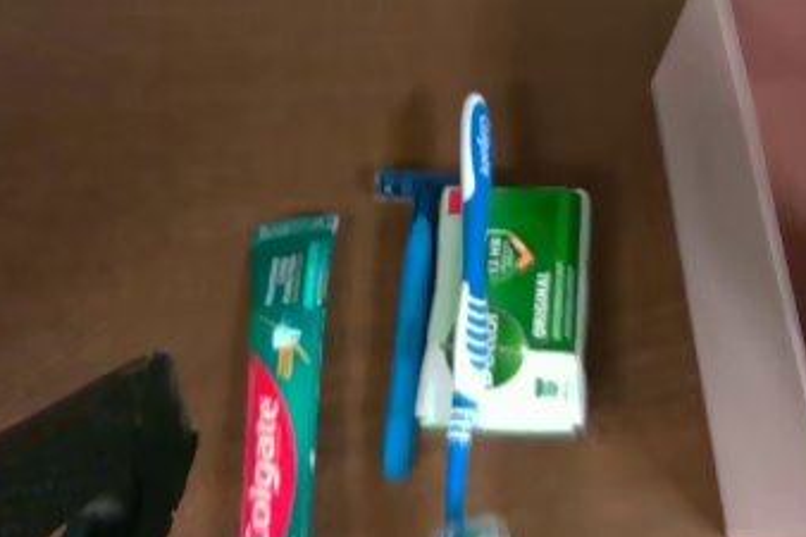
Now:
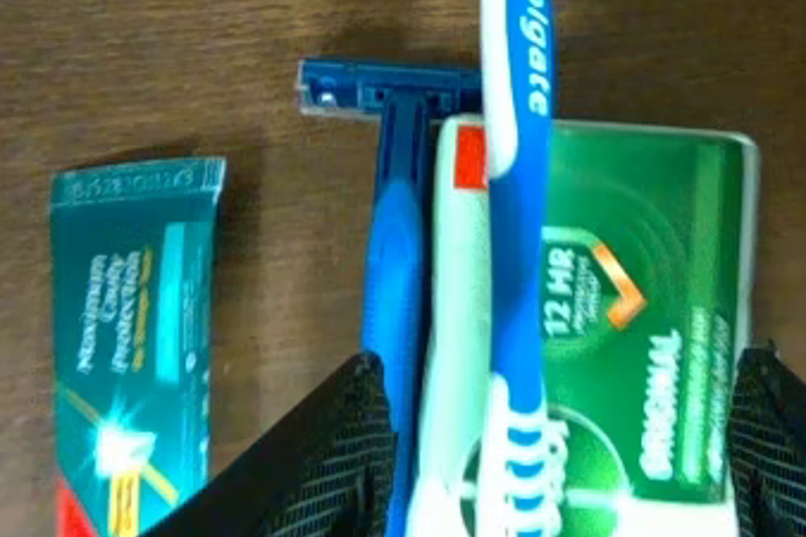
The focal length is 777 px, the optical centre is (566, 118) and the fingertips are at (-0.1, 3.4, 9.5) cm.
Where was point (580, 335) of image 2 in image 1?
[504, 274]
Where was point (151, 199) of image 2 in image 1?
[303, 233]
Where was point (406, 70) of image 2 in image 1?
[427, 174]
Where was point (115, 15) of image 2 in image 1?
[288, 158]
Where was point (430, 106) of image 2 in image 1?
[438, 188]
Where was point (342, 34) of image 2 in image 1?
[395, 164]
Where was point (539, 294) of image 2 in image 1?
[484, 256]
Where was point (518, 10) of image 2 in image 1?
[476, 135]
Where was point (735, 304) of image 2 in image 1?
[577, 260]
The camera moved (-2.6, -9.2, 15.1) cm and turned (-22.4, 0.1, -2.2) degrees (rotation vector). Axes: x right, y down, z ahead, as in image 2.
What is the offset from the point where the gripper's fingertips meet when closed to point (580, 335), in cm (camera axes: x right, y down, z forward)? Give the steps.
Same point in image 1: (504, 274)
Lens distortion: small
Corrected for the turn = (504, 274) rotated by (22.4, -0.1, 2.2) degrees = (503, -36)
Disparity in y = -36 − 335 = -371 px
Pixels from centre = -36 − 118 = -154 px
Depth = (focal length × move down − pixels from centre × move ahead) ÷ disparity = (777 × (-9.2) − (-154) × 15.1) ÷ (-371) = (-7148.4 − (-2325.4)) ÷ (-371) = -4823 ÷ (-371) = 13.0 cm
Right of the camera = (x − centre x) × depth ÷ focal length = (580 − 566) × 13.0 ÷ 777 = 0.2 cm
Down from the camera = (y − centre y) × depth ÷ focal length = (335 − 118) × 13.0 ÷ 777 = 3.6 cm
From the fingertips = (right, down, depth) − fingertips = (0.2, 3.6, 13.0) − (-0.1, 3.4, 9.5) = (0.3, 0.2, 3.5) cm
Is that point where the fingertips would close? no
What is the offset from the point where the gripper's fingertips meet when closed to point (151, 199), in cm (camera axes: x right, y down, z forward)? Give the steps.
Same point in image 1: (303, 233)
Lens distortion: small
Corrected for the turn = (303, 233) rotated by (22.4, -0.1, 2.2) degrees = (297, -86)
Disparity in y = -86 − 199 = -285 px
Pixels from centre = -86 − 118 = -204 px
Depth = (focal length × move down − pixels from centre × move ahead) ÷ disparity = (777 × (-9.2) − (-204) × 15.1) ÷ (-285) = (-7148.4 − (-3080.4)) ÷ (-285) = -4068 ÷ (-285) = 14.3 cm
Right of the camera = (x − centre x) × depth ÷ focal length = (151 − 566) × 14.3 ÷ 777 = -7.6 cm
Down from the camera = (y − centre y) × depth ÷ focal length = (199 − 118) × 14.3 ÷ 777 = 1.5 cm
From the fingertips = (right, down, depth) − fingertips = (-7.6, 1.5, 14.3) − (-0.1, 3.4, 9.5) = (-7.5, -1.9, 4.8) cm
Is that point where the fingertips would close? no
